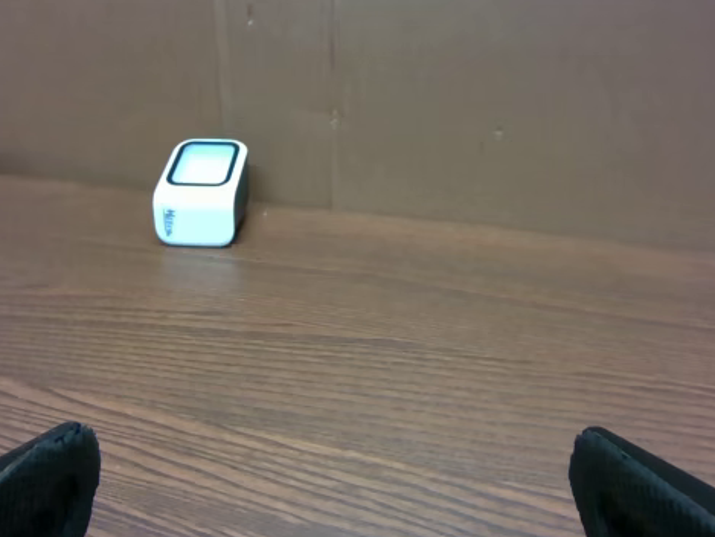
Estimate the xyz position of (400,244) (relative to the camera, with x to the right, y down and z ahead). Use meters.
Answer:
(0.048, -0.027, 0.567)

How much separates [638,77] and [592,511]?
21.10 inches

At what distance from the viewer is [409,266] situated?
1.719ft

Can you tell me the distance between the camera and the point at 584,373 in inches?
15.13

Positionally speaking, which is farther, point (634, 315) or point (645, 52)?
point (645, 52)

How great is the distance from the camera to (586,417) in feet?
1.130

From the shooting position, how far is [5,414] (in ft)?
1.061

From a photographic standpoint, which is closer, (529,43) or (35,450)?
(35,450)

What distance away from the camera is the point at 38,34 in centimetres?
63.1

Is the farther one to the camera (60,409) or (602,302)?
(602,302)

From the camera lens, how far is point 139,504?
0.272 metres

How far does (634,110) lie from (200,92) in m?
0.499

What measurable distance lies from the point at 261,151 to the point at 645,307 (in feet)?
1.528

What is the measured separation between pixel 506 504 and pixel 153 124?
24.09 inches

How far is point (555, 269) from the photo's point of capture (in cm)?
52.8

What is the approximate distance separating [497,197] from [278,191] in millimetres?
280

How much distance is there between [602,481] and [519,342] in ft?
1.121

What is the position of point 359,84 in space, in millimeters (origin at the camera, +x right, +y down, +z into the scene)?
(1, -211, 569)

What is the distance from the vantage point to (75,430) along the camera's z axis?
3.40 inches

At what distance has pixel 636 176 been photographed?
550 millimetres

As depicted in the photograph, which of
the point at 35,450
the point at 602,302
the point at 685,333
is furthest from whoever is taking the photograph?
the point at 602,302

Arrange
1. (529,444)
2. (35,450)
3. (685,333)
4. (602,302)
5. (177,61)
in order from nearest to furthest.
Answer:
1. (35,450)
2. (529,444)
3. (685,333)
4. (602,302)
5. (177,61)

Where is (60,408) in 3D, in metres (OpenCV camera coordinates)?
(-0.205, 0.096, 0.331)
